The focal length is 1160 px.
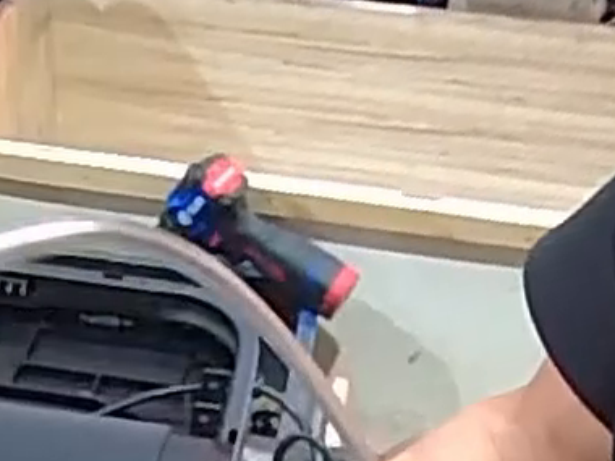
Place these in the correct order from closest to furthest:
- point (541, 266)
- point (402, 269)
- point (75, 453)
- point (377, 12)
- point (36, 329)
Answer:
point (541, 266) → point (75, 453) → point (36, 329) → point (402, 269) → point (377, 12)

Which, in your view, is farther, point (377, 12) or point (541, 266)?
point (377, 12)

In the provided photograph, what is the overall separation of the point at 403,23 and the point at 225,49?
0.911 ft

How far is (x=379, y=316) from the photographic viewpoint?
4.127ft

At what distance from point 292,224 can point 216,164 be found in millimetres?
110

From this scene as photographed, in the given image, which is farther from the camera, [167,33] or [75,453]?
[167,33]

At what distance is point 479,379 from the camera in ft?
4.227

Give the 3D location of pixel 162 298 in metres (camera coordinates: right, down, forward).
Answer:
(-0.112, 0.053, 0.891)

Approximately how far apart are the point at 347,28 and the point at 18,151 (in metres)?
0.704

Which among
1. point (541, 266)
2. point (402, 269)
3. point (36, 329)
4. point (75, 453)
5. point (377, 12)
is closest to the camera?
point (541, 266)

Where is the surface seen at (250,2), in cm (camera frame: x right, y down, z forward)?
(-8.9, -35.5, 179.8)

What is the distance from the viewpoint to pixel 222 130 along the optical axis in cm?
183.4

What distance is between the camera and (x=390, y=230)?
1223 millimetres

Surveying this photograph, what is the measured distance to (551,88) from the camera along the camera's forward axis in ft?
5.955

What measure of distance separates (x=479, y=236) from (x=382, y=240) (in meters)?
0.102

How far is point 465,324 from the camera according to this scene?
127.2 centimetres

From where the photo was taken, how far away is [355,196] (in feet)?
3.989

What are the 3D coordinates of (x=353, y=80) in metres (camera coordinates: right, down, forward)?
(0.071, -0.233, 1.799)

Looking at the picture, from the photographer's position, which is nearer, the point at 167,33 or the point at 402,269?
the point at 402,269

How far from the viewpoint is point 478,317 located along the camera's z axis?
127.0 cm

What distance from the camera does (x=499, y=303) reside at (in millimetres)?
1266

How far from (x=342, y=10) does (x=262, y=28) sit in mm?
126

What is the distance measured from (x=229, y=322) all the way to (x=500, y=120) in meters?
1.038
